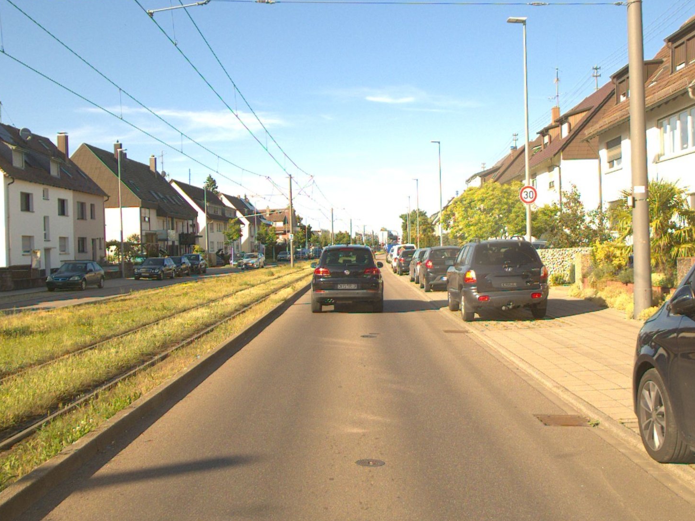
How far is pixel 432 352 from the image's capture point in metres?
12.1

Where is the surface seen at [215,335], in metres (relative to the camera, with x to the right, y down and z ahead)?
(-2.35, 1.28, 13.91)

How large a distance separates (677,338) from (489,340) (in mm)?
8059

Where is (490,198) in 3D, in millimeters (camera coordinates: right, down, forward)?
(8397, -3445, 44921)

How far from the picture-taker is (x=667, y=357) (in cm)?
556

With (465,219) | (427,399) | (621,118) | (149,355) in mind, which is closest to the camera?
(427,399)

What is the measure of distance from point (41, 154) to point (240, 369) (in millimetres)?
54293

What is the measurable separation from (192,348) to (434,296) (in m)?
14.0

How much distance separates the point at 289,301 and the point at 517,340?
10.7 metres

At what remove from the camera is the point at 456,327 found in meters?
16.0

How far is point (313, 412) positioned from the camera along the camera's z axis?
7.57 meters

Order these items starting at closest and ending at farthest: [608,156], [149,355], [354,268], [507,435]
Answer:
[507,435], [149,355], [354,268], [608,156]

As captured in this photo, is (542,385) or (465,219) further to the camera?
(465,219)

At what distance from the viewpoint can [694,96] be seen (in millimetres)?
26449

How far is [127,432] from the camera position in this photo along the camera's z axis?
661 centimetres

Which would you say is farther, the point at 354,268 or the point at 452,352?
the point at 354,268

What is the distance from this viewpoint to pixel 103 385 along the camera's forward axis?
9076mm

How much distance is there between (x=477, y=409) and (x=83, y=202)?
61030 millimetres

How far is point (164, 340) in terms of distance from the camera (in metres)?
13.1

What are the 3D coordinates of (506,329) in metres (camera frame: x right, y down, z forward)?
(3.05, 1.27, 14.75)

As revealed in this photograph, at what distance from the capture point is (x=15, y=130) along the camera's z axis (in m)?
62.7

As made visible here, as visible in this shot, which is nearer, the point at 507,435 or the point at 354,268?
the point at 507,435

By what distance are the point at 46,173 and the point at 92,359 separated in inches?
2058
